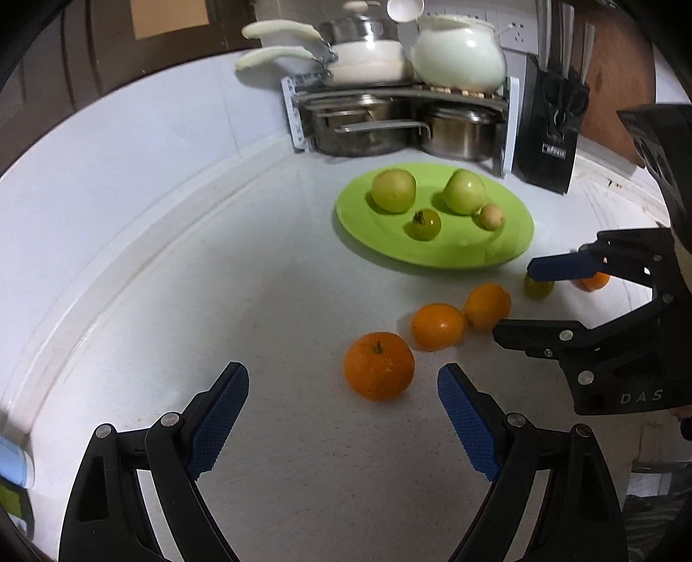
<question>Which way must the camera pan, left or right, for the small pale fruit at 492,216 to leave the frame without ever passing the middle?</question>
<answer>left</answer>
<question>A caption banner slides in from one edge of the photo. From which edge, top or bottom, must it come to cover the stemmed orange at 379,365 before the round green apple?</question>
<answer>bottom</answer>
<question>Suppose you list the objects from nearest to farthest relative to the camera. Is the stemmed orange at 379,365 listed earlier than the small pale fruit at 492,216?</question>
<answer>yes</answer>
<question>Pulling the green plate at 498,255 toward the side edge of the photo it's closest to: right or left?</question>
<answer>right</answer>
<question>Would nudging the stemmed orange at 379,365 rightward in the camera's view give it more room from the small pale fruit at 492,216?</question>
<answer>no</answer>
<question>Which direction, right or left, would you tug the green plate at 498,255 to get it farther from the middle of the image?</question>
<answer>right</answer>
